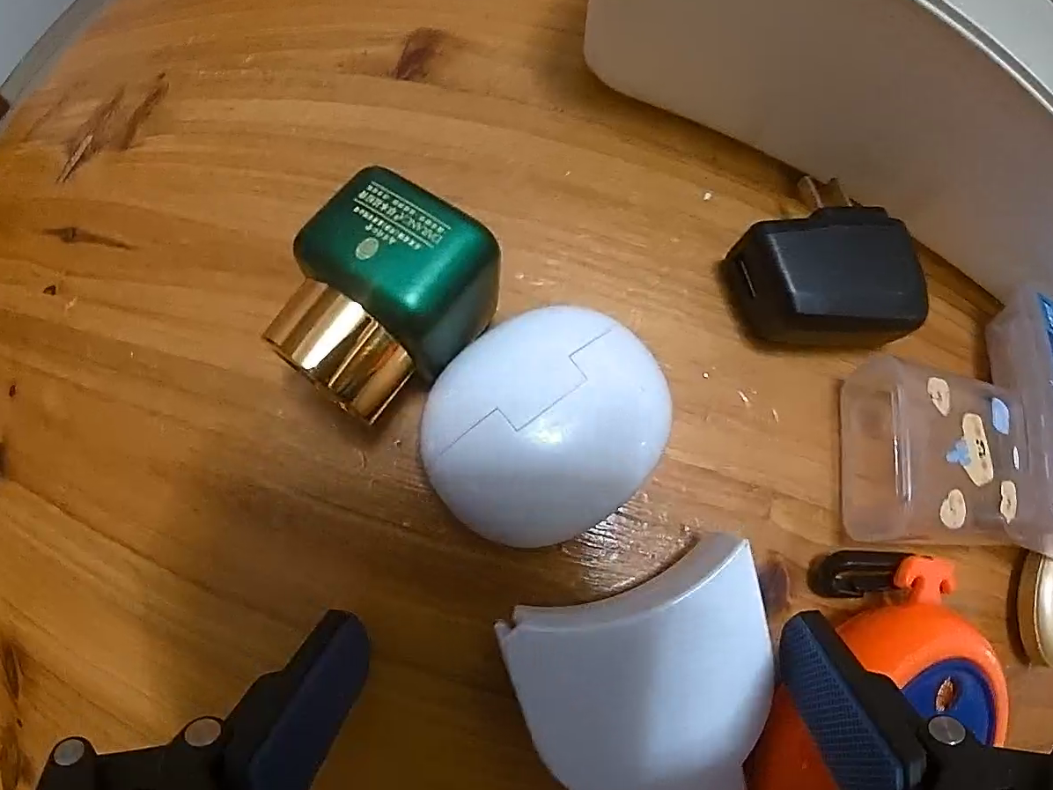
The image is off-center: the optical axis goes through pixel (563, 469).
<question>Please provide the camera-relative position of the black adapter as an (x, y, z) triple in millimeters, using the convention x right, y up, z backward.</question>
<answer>(64, 46, -119)</answer>
